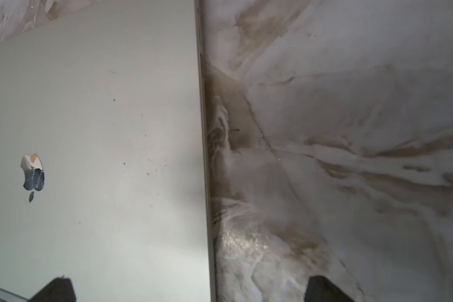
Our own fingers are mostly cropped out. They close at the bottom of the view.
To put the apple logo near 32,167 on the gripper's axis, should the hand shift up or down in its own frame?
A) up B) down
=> B
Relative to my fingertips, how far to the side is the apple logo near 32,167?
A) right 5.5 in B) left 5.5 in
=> B
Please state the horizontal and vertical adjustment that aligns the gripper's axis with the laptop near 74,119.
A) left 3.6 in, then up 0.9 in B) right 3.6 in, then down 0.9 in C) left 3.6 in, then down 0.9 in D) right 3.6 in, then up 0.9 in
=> A
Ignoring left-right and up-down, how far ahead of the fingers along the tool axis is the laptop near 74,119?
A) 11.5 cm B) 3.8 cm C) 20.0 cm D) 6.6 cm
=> A
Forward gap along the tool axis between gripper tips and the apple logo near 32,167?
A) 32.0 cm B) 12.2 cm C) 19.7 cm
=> B
